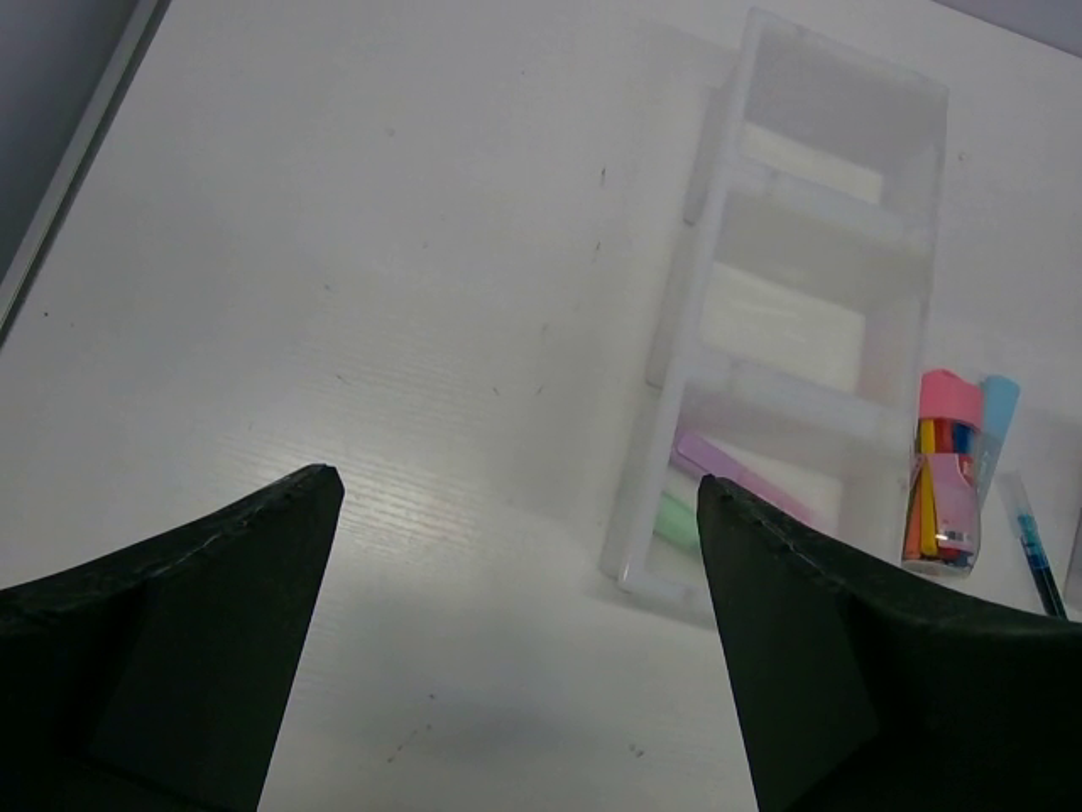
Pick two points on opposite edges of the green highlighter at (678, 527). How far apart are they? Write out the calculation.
Physical span ≈ 2.4 cm
Edges: (671, 542), (690, 506)
Span in the image = √((690 − 671)² + (542 − 506)²) = 41 px
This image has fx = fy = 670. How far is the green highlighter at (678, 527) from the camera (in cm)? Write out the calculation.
Depth = focal length × physical span / span in the image = 670 × 2.4 / 41 = 39.2 cm
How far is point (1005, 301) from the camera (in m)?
0.49
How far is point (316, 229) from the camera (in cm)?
40.2
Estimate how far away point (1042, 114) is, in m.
0.54
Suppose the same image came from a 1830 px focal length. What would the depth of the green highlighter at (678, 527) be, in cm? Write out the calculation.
Depth = focal length × physical span / span in the image = 1830 × 2.4 / 41 = 107.1 cm
